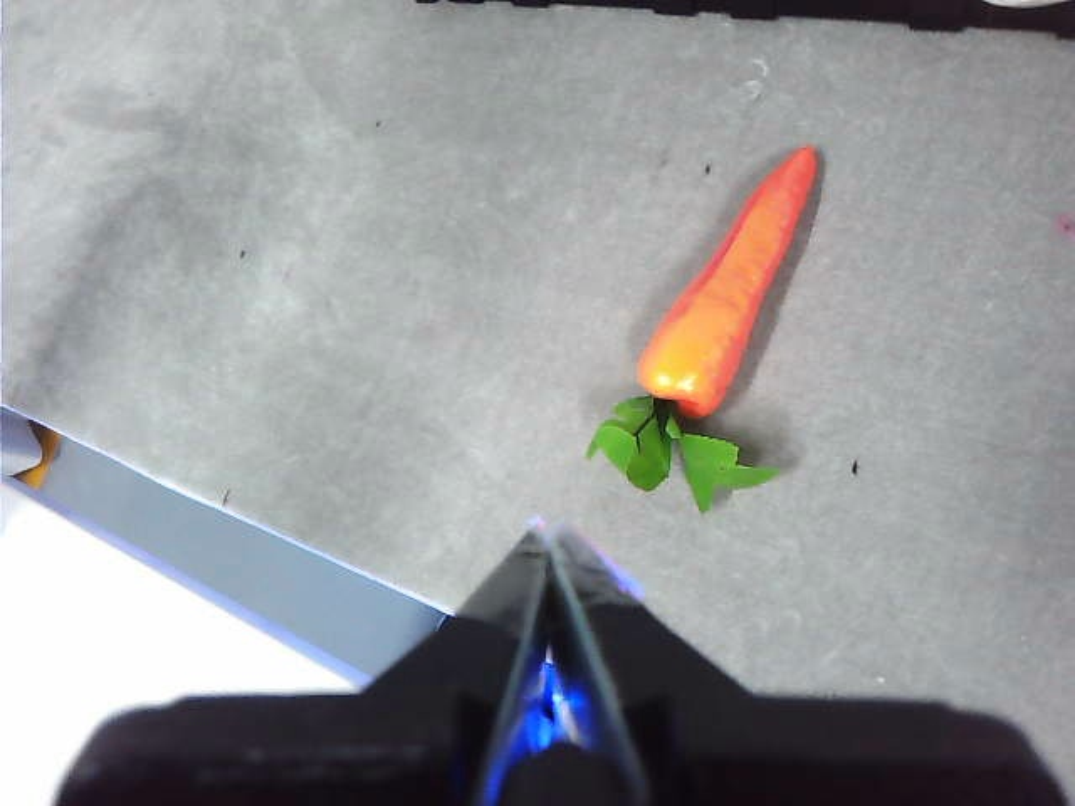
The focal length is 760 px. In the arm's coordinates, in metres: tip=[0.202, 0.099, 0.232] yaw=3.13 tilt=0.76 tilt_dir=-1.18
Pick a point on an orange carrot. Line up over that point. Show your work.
Orange carrot: pixel (731, 291)
Where the gripper would land: (722, 611)
Gap right in the picture ≈ 0.016 m
Gap up in the picture ≈ 0.137 m
Picture right, in the arm's axes = (cos(yaw), sin(yaw)) = (cos(3.13), sin(3.13)) = (-1.000, 0.012)
Picture up, in the arm's axes = (-sin(yaw), cos(yaw)) = (-0.012, -1.000)
Move = gap right · picture right + gap up · picture up = 0.016 · (-1.000, 0.012) + 0.137 · (-0.012, -1.000) = (-0.018, -0.137) m
Target = tip + move = (0.202, 0.099) + (-0.018, -0.137) = (0.184, -0.038) m
Distance to move = √((-0.018)² + (-0.137)²) = 0.138 m
Lined up to begin with (within 0.02 m)? 0.138 ≥ 0.02, so no
